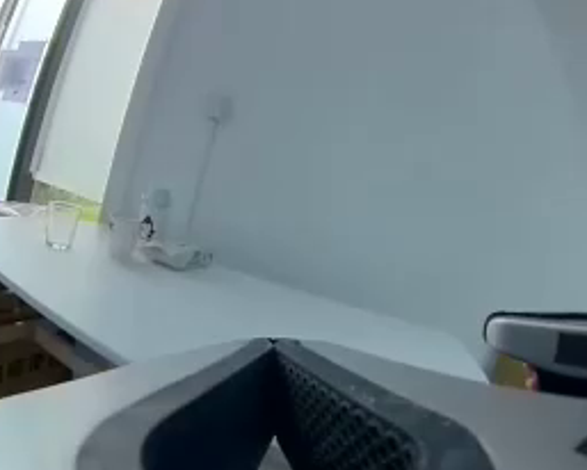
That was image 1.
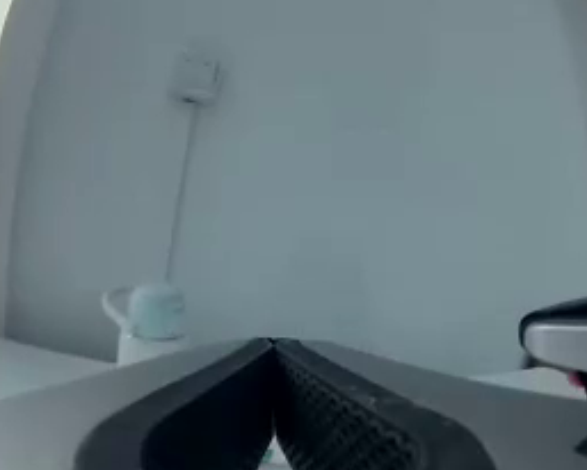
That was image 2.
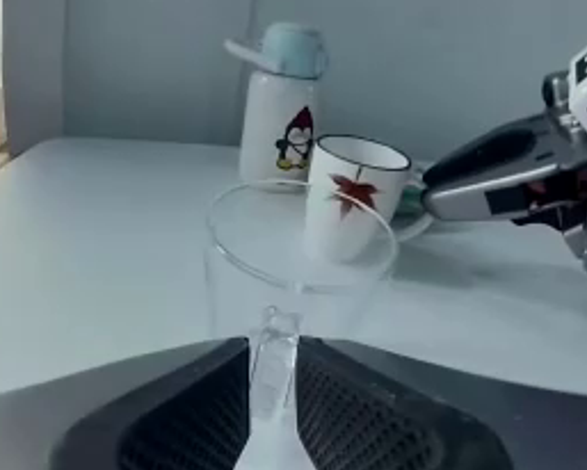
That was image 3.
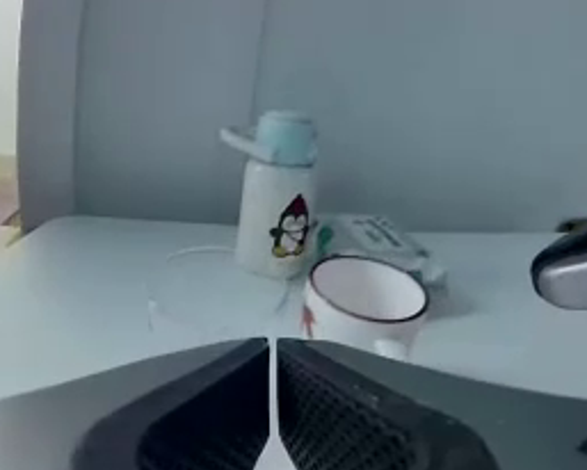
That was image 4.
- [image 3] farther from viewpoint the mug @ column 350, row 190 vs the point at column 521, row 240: The point at column 521, row 240.
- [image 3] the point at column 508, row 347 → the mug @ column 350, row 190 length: 16.8 cm.
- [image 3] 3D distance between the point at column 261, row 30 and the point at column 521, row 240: 49.0 cm.
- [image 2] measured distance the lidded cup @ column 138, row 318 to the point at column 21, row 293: 34.6 cm.
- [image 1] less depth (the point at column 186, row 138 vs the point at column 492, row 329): The point at column 492, row 329.
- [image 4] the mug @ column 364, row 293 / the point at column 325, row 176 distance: 40.6 cm.
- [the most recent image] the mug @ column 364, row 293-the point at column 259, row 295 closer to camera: The mug @ column 364, row 293.
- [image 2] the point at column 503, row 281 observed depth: 85.7 cm.
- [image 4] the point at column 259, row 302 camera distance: 35.5 cm.
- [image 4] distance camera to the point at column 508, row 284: 45.5 cm.
